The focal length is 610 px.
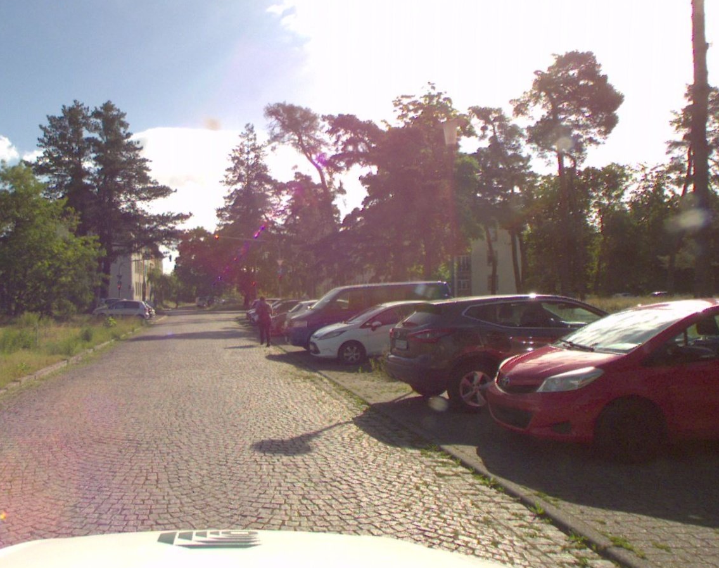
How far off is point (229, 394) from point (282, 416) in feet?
6.08

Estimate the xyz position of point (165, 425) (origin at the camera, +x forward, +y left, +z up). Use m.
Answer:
(6.94, 2.31, -1.66)

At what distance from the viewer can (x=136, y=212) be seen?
58172mm

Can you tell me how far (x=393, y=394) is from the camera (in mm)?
10386

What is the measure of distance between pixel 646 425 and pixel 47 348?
14.0 meters

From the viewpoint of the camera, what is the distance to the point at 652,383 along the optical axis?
661 centimetres

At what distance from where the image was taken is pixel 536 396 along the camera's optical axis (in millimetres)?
6683

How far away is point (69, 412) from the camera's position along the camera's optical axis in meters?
7.65

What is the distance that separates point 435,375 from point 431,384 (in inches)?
5.4

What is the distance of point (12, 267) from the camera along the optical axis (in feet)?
106

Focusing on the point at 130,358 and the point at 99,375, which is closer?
the point at 99,375

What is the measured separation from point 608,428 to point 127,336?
873 inches

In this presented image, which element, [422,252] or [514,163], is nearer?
[422,252]

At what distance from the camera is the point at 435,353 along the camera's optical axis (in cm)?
897

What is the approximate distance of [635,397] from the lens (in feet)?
22.5

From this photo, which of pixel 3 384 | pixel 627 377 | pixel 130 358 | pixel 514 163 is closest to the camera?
pixel 627 377

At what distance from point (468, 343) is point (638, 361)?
8.54 feet

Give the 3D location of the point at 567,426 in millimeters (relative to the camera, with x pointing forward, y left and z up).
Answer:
(6460, -1832, -1330)

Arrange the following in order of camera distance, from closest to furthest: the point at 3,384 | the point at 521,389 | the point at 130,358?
the point at 521,389 → the point at 3,384 → the point at 130,358

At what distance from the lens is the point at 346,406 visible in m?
9.28

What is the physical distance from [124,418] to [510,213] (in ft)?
237

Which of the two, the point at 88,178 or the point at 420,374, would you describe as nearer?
the point at 420,374

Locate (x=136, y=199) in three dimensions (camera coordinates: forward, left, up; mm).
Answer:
(56555, 21717, 8240)
